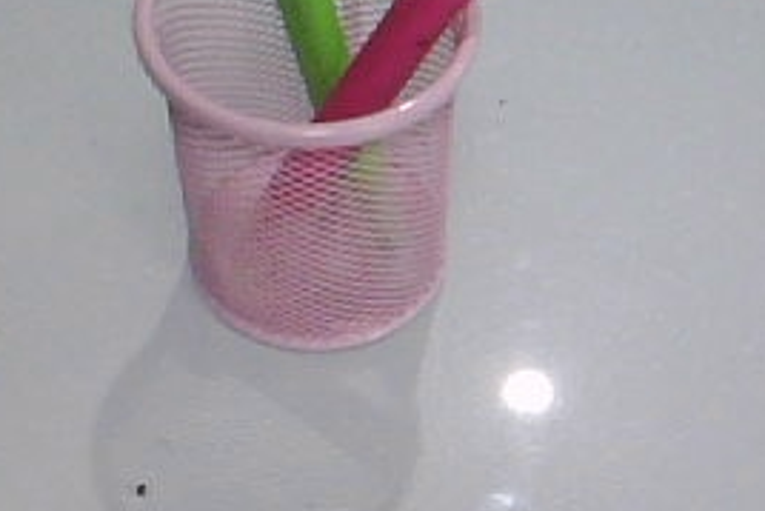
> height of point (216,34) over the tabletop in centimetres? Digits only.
7.2
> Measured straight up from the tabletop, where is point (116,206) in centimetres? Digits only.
0.0
